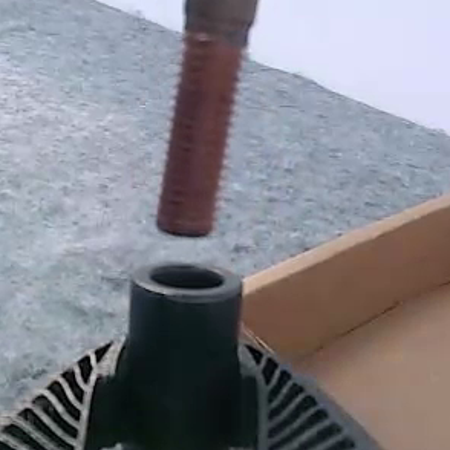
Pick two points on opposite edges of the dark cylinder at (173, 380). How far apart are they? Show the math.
True size ≈ 2.0 cm
Endpoints: (119, 379), (239, 382)
Size in pixels = √((239 − 119)² + (382 − 379)²) = 120 px
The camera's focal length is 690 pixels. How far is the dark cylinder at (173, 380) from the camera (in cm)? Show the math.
Distance from the camera = focal length × true size ÷ size in pixels = 690 × 2.0 ÷ 120 = 11.5 cm
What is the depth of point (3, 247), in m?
0.253
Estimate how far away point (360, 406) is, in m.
0.212
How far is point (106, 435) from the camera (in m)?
0.111
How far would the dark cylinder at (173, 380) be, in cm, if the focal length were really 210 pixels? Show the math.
Distance from the camera = focal length × true size ÷ size in pixels = 210 × 2.0 ÷ 120 = 3.5 cm
